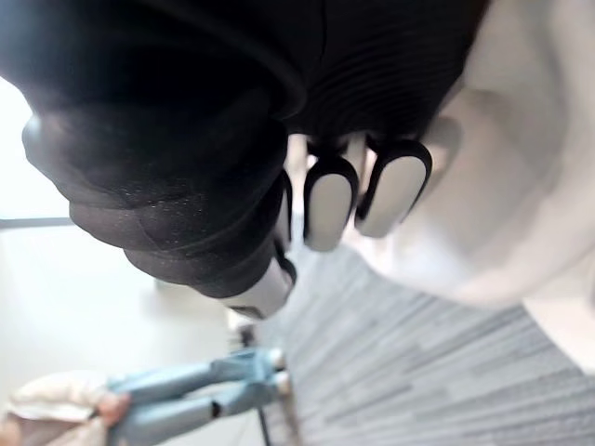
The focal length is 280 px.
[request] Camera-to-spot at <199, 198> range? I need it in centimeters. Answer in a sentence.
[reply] The range from the camera to the spot at <199, 198> is 5.3 cm.
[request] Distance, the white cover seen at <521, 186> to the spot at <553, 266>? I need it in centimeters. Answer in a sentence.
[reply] The vector from the white cover seen at <521, 186> to the spot at <553, 266> has a length of 4.1 cm.
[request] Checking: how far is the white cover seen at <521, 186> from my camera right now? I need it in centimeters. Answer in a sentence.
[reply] Seen from the camera, the white cover seen at <521, 186> lies at a depth of 11.4 cm.
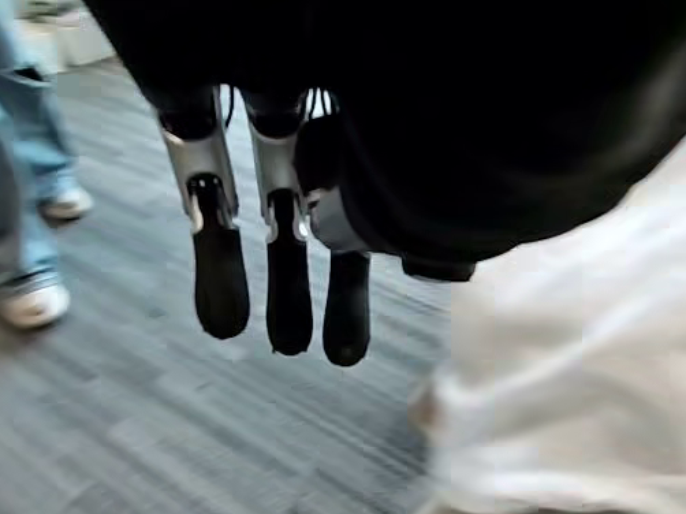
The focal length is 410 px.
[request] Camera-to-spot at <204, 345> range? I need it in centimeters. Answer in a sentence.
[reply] The range from the camera to the spot at <204, 345> is 77.2 cm.
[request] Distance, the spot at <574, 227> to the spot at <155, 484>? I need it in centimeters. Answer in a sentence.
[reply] The vector from the spot at <574, 227> to the spot at <155, 484> has a length of 69.2 cm.
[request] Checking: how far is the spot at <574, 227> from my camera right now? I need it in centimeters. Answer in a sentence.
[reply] Seen from the camera, the spot at <574, 227> lies at a depth of 6.9 cm.
